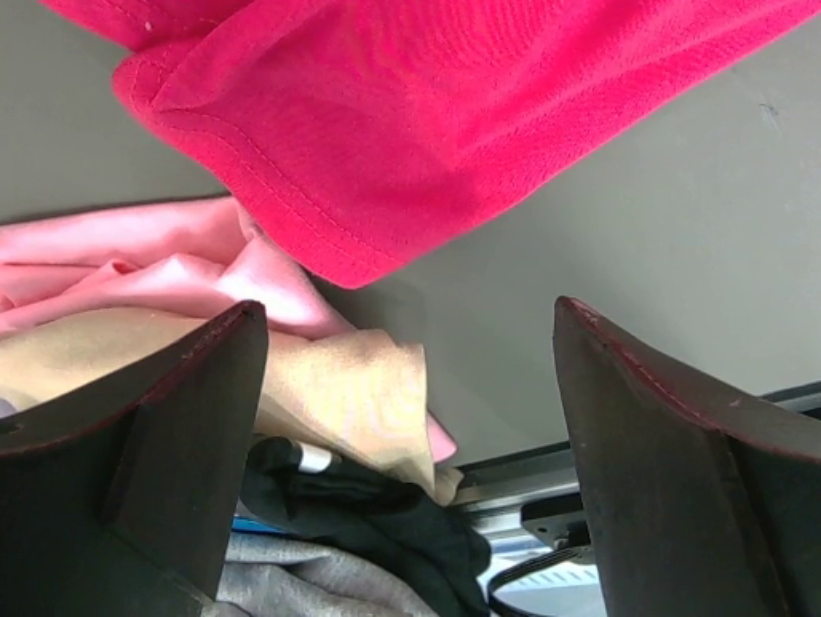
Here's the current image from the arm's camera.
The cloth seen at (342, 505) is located 11.5 cm from the end effector's fingertips.
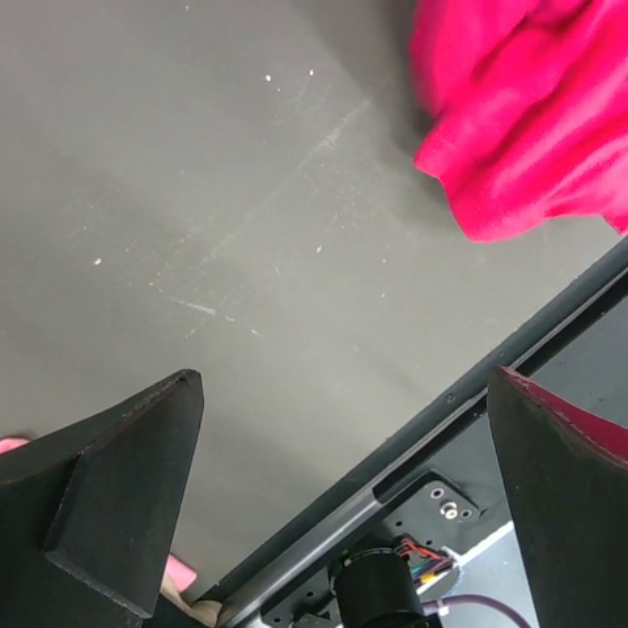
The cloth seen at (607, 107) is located 17.4 cm from the end effector's fingertips.
